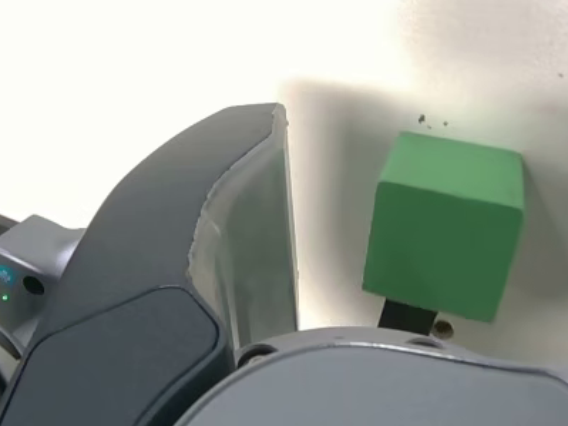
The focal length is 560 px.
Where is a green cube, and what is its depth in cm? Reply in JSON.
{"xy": [446, 224], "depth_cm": 15.1}
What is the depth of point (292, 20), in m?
0.19
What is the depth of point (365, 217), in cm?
20.9
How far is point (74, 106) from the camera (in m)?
0.23
